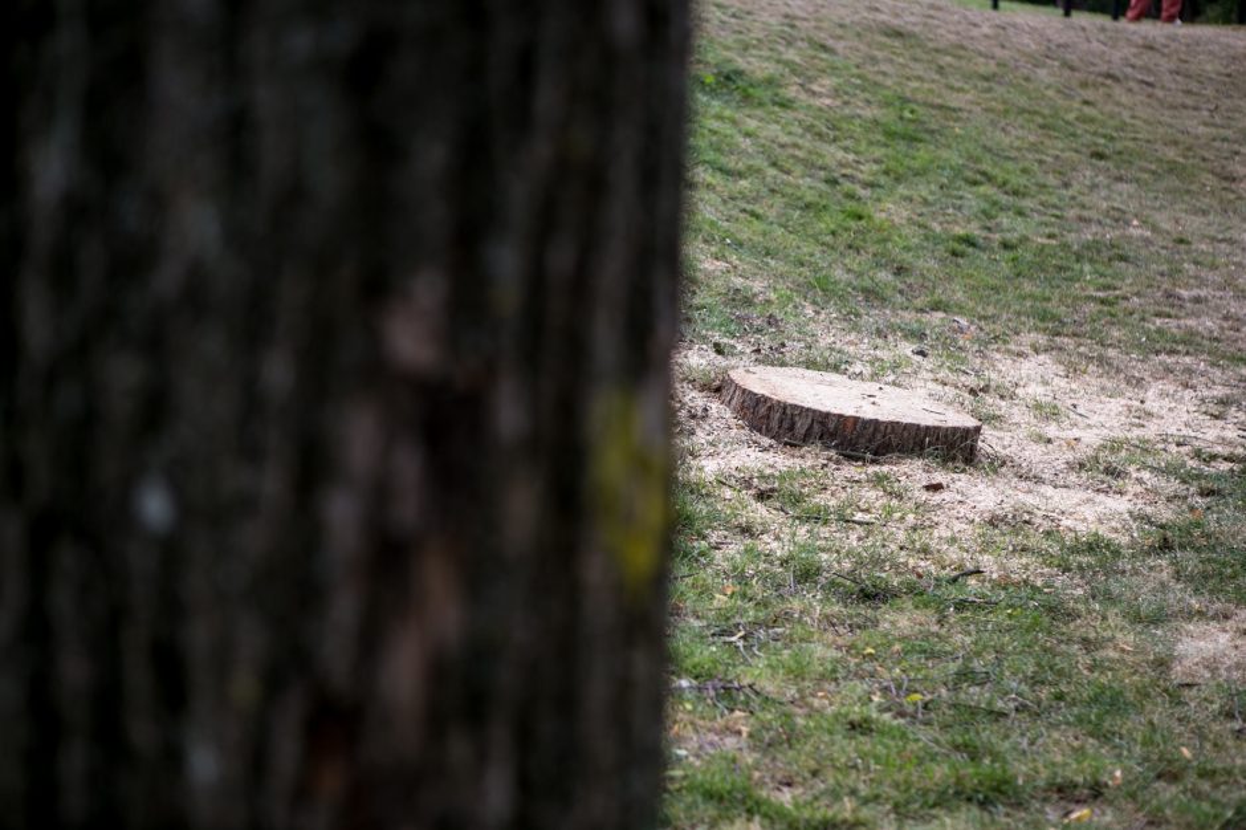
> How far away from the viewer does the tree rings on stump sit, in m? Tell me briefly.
4.70 metres.
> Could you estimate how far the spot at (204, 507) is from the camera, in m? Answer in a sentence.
It's about 1.73 metres away.
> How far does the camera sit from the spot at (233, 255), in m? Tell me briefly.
Estimated at 1.72 metres.
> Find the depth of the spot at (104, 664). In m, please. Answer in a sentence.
It's about 1.74 metres away.
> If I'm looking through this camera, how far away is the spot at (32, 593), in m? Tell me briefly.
Maybe 1.75 metres.
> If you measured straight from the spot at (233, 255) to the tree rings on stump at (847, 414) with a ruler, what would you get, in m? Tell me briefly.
Best guess: 3.14 metres.
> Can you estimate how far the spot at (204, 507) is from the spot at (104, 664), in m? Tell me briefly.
Close to 0.19 metres.
